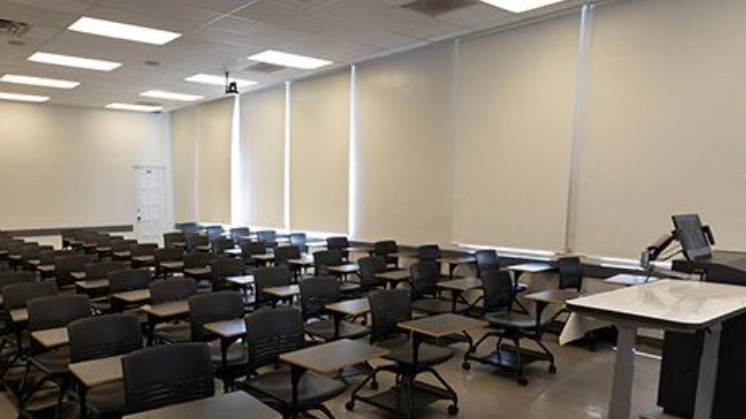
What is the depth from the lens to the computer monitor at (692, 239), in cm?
389.3
